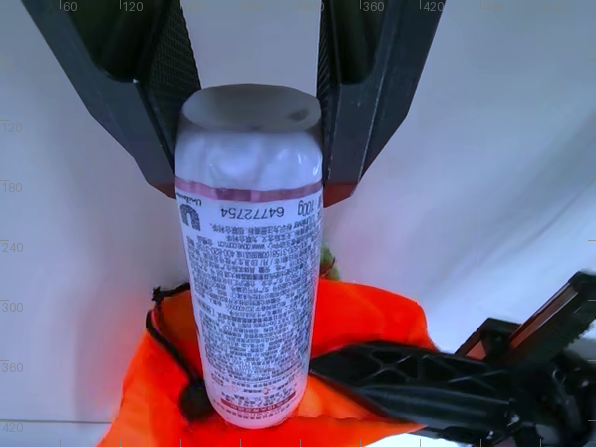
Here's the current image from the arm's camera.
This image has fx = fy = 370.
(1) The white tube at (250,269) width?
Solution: Around 2.9 centimeters
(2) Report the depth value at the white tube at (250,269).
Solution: Around 7.3 centimeters
